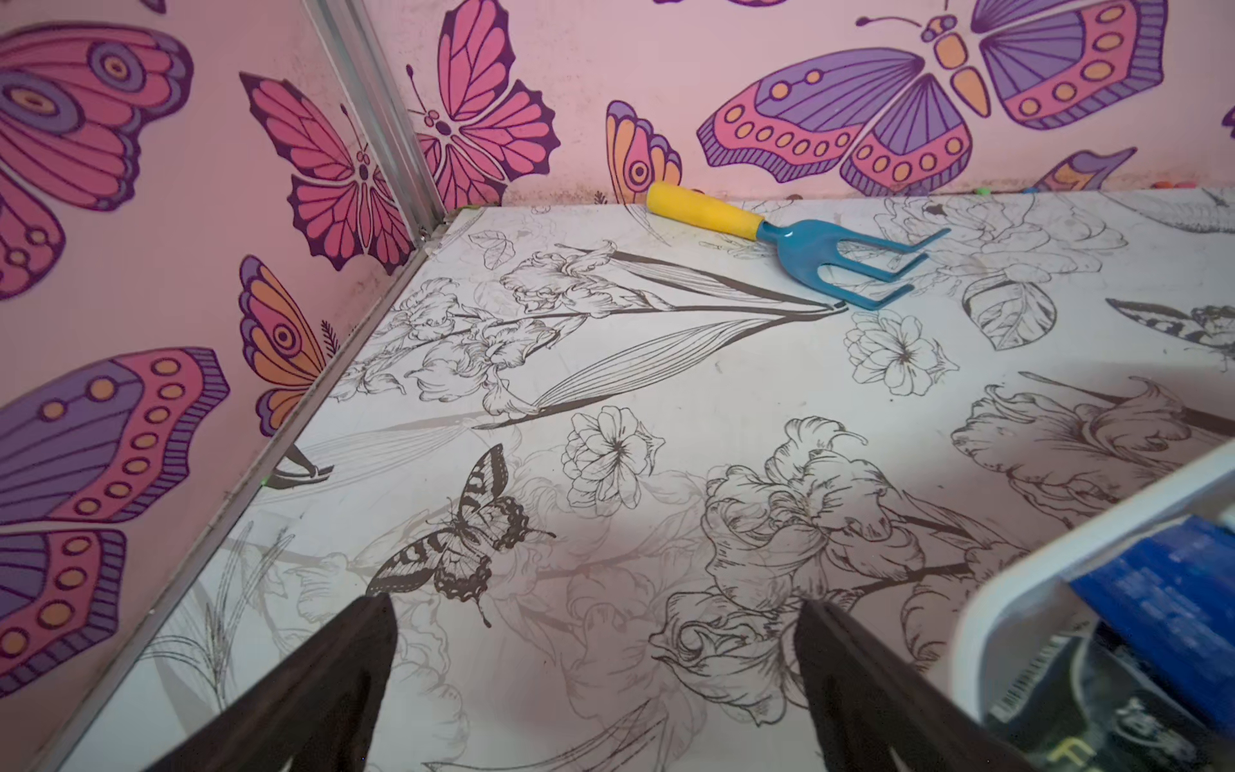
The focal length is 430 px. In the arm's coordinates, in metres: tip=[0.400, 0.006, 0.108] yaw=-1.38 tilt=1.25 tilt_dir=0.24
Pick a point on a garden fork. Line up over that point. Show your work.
Garden fork: pixel (803, 245)
Where the gripper would land: (631, 712)
Gap right in the image ≈ 0.138 m
Gap up in the image ≈ 0.249 m
Image right, in the arm's axes = (cos(yaw), sin(yaw)) = (cos(-1.38), sin(-1.38)) = (0.190, -0.982)
Image up, in the arm's axes = (-sin(yaw), cos(yaw)) = (0.982, 0.190)
Move = gap right · image right + gap up · image up = 0.138 · (0.190, -0.982) + 0.249 · (0.982, 0.190) = (0.271, -0.088) m
Goal = tip + move = (0.400, 0.006) + (0.271, -0.088) = (0.671, -0.082) m
Distance to move = √(0.271² + (-0.088)²) = 0.285 m
Lined up already (within 0.02 m)? 0.285 ≥ 0.02, so no
